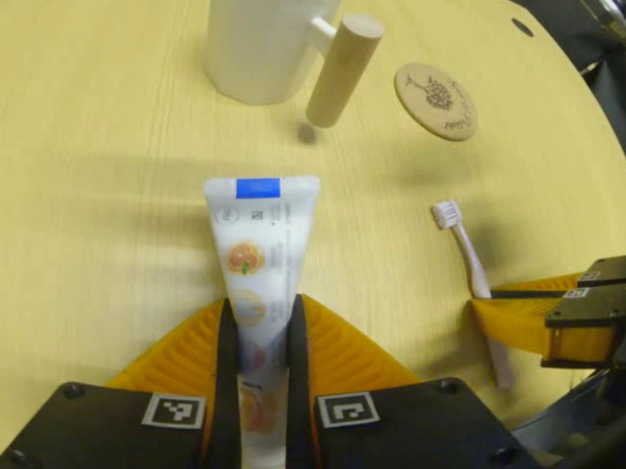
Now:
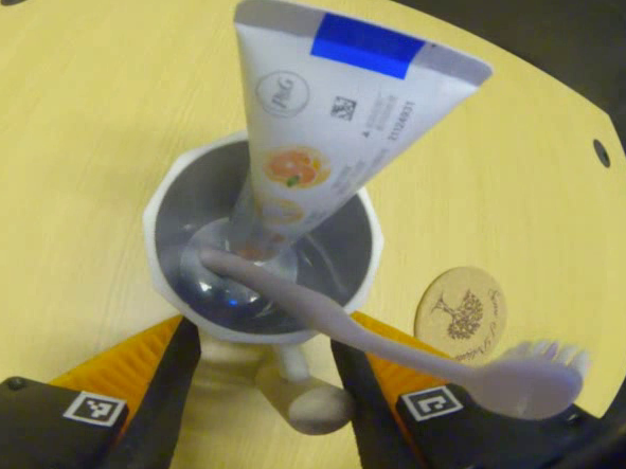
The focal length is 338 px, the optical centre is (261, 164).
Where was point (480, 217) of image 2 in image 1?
[422, 46]
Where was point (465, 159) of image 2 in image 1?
[398, 16]
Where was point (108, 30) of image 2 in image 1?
out of view
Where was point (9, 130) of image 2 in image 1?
[57, 18]
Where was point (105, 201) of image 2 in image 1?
[152, 36]
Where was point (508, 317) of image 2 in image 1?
[478, 109]
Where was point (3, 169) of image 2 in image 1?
[59, 37]
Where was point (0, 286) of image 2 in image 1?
[65, 102]
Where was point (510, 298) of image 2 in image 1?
[472, 97]
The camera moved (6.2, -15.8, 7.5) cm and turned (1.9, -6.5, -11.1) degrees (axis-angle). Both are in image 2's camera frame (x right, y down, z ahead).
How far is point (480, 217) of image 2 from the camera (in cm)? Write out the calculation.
Same point in image 1: (422, 46)
Lens distortion: too large to triangulate
Estimated depth ≈ 25.3 cm
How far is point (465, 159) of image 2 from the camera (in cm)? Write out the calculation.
Same point in image 1: (398, 16)
Lens distortion: too large to triangulate
Estimated depth ≈ 28.1 cm
